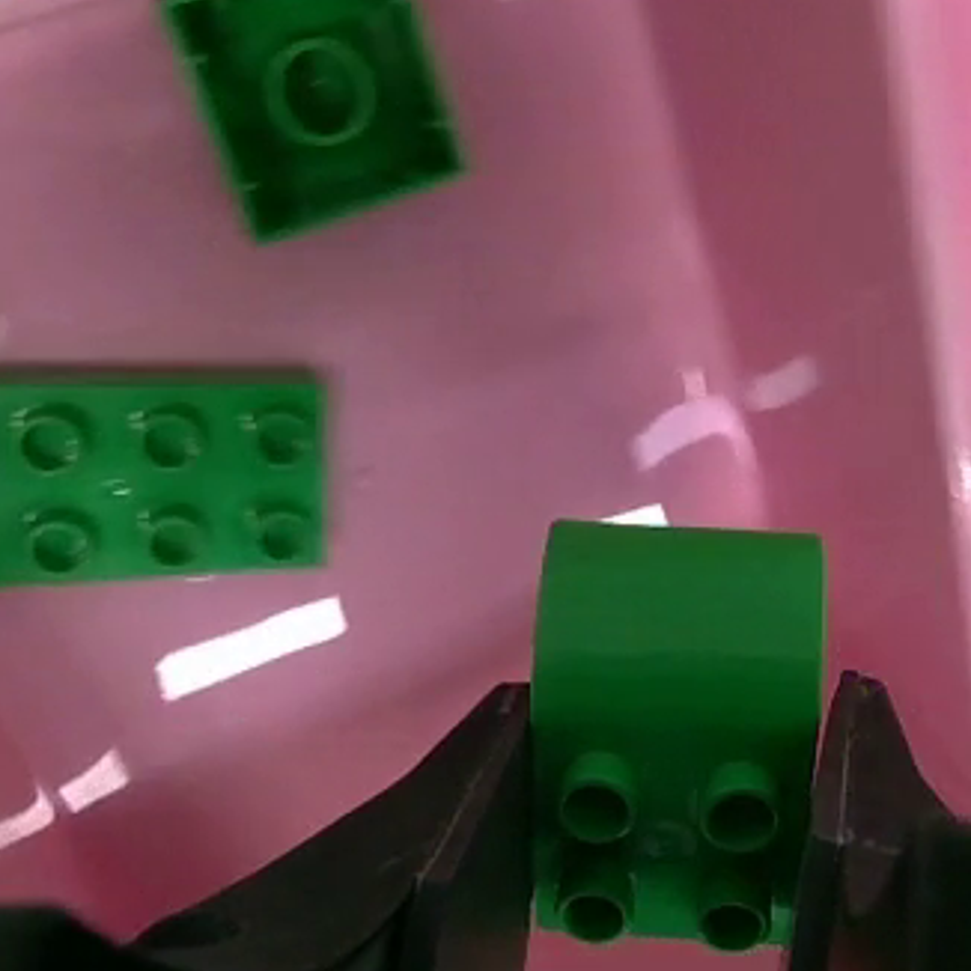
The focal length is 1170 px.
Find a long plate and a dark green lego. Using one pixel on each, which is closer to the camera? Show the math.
Long plate: at (90, 478), depth ~ 17.2 cm
Dark green lego: at (680, 725), depth ~ 12.9 cm
Compare the depths: 12.9 < 17.2
Answer: dark green lego
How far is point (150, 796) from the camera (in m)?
0.209
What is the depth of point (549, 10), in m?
0.181
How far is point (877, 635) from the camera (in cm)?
21.4
